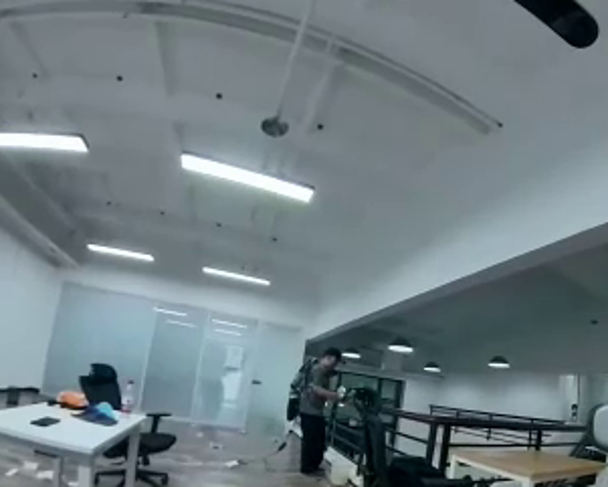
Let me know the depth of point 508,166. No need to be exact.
218 centimeters

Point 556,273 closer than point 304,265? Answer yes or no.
Yes

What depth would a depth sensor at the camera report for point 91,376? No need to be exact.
222 centimeters

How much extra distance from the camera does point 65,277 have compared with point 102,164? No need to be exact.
124 centimeters

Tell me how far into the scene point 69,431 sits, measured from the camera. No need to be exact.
102 centimeters

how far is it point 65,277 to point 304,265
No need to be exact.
505 centimeters

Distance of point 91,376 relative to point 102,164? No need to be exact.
345 centimeters

